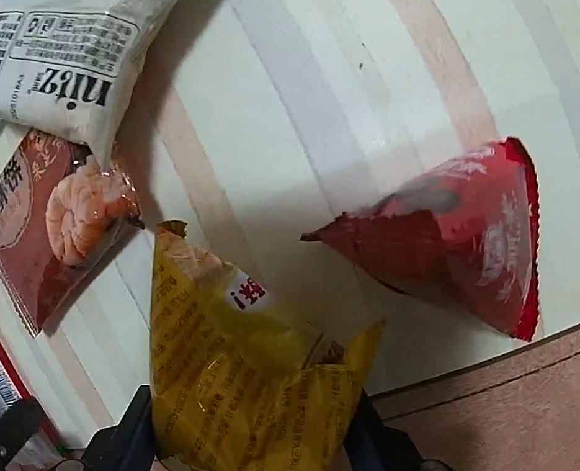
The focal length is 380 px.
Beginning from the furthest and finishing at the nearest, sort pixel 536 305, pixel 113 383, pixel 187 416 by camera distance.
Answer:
pixel 113 383 → pixel 536 305 → pixel 187 416

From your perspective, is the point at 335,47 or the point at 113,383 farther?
the point at 113,383

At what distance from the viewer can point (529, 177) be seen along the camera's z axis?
0.314 ft

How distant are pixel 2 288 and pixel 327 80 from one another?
0.526 feet

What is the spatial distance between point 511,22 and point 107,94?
0.393 ft

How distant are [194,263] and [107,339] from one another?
69 millimetres

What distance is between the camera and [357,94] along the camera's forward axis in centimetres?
10.1

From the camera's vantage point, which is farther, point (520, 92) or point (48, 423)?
point (48, 423)

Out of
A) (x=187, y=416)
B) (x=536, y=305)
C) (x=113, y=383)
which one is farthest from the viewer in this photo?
(x=113, y=383)

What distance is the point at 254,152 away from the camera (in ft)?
0.359

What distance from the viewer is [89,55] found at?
0.091m

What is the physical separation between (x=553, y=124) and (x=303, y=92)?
0.250 feet

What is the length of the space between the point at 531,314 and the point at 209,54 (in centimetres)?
12.7

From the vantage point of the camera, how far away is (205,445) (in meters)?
0.080

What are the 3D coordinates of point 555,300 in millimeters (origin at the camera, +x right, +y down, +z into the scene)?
(88, 17, 102)

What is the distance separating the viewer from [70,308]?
132 mm

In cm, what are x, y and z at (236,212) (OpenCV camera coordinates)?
(-1.6, -0.7, 11.4)

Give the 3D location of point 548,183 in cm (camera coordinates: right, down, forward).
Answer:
(7.8, -1.9, 9.6)

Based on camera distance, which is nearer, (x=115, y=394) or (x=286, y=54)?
(x=286, y=54)

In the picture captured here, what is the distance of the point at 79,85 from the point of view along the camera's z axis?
0.302 feet

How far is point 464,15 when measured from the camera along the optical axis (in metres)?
0.090

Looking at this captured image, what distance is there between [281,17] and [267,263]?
0.246 feet

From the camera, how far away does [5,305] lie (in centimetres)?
14.0
